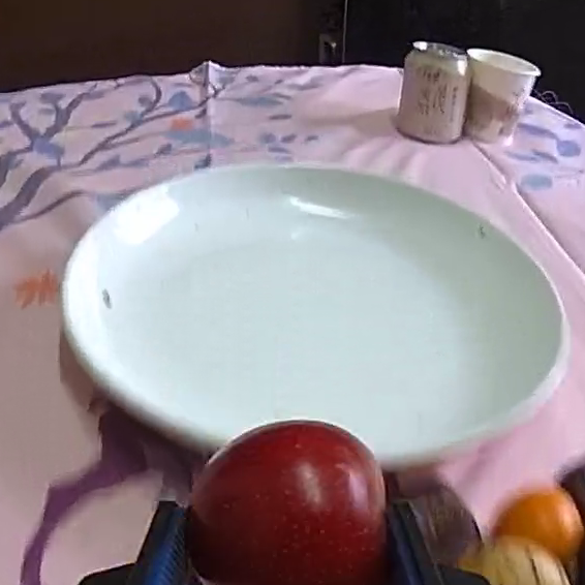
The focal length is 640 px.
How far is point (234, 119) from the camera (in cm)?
58.4
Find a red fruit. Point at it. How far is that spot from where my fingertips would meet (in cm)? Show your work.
Where the fingertips would meet: pixel (281, 529), depth ~ 13.1 cm
Red fruit: pixel (288, 533), depth ~ 10.5 cm
Ahead = object depth - fingertip depth = 10.5 - 13.1 = -2.6 cm
Right of the fingertips ~ 0.1 cm
Down from the fingertips ~ -0.6 cm
Total distance = sqrt(ahead**2 + right**2 + down**2) = sqrt((-2.6)**2 + 0.1**2 + (-0.6)**2) = 2.7 cm
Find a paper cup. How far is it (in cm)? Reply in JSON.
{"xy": [500, 81], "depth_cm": 54.2}
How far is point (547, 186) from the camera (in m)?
0.509
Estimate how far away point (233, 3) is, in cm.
114.3
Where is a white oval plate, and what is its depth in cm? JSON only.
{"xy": [231, 301], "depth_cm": 34.5}
